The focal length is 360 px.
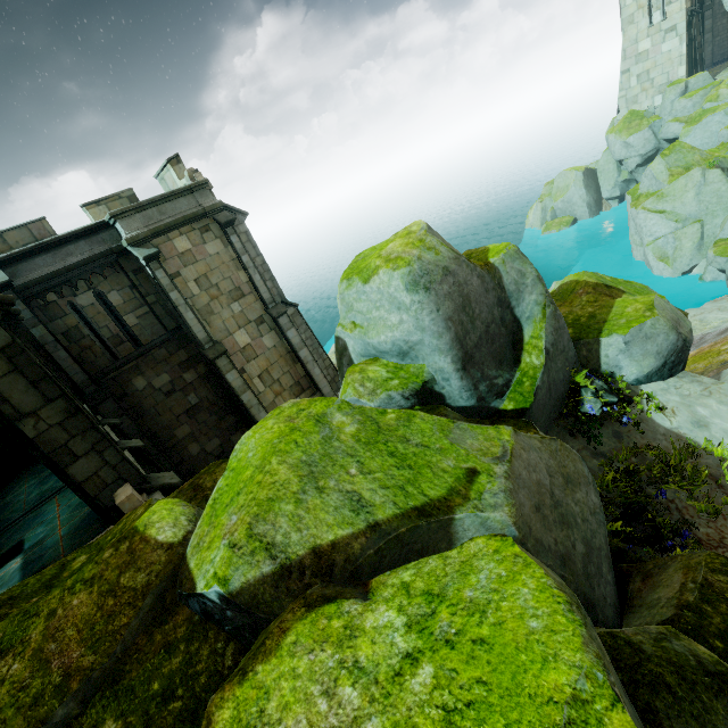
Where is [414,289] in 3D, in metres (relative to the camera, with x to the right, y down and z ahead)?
(0.75, -1.10, 5.38)

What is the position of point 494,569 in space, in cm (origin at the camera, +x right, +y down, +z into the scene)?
(72, 114, 202)

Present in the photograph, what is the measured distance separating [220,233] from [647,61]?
46.6m

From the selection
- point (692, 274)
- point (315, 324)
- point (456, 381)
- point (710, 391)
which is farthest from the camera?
point (315, 324)

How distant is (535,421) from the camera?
6.04 meters

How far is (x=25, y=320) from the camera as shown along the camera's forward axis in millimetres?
12797

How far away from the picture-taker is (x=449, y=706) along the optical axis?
1.51m

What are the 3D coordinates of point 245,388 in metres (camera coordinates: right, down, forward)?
(-5.56, 1.14, 17.02)

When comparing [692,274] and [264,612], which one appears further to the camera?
[692,274]

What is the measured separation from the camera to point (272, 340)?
18297 millimetres

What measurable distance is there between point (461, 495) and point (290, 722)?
1973 millimetres

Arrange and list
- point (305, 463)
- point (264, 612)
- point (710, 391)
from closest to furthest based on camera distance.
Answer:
1. point (264, 612)
2. point (305, 463)
3. point (710, 391)

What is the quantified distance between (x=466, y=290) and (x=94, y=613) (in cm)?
585

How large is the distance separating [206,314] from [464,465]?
15.5m

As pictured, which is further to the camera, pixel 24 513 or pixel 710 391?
pixel 24 513

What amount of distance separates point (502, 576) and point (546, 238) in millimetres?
49897

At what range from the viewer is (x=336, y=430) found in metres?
3.74

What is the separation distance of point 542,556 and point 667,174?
3318 centimetres

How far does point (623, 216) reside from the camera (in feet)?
130

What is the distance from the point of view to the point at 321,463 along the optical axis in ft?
11.2

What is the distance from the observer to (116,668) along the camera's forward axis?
2938mm

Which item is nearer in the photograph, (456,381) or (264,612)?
(264,612)

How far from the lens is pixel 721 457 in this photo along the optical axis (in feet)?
19.5
